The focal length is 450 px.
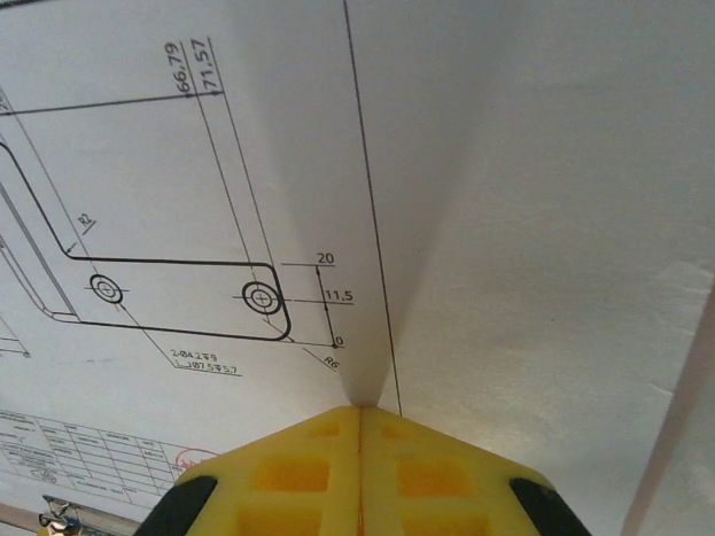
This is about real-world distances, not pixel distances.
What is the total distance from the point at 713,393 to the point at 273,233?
0.229 ft

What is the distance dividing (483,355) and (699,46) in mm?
49

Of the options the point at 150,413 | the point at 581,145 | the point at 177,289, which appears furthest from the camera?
the point at 150,413

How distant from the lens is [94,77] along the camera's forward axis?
0.205 feet

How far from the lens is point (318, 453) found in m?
0.071

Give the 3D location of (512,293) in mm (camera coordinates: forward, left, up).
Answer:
(65, -22, -4)

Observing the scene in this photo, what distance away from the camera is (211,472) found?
6.5 centimetres

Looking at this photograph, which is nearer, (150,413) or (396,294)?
(396,294)

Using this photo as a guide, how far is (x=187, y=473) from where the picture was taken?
65mm

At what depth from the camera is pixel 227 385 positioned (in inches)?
3.80

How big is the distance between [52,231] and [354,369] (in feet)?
0.204

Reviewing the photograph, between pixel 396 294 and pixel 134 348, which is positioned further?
pixel 134 348

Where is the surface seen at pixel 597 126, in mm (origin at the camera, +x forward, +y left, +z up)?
(51, -27, 16)

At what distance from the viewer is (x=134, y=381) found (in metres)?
0.106

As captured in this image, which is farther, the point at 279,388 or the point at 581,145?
the point at 279,388

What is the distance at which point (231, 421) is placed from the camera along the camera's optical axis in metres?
0.104

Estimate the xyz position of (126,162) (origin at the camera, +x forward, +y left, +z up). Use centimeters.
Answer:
(7.0, 3.6, 1.7)

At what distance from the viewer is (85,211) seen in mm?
79

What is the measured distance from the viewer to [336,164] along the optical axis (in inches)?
2.37

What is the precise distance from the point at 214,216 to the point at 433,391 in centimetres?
4.9

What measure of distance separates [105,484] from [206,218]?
123mm

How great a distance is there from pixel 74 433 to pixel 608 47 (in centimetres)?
15.5

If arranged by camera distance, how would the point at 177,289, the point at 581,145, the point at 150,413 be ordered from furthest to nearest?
the point at 150,413
the point at 177,289
the point at 581,145
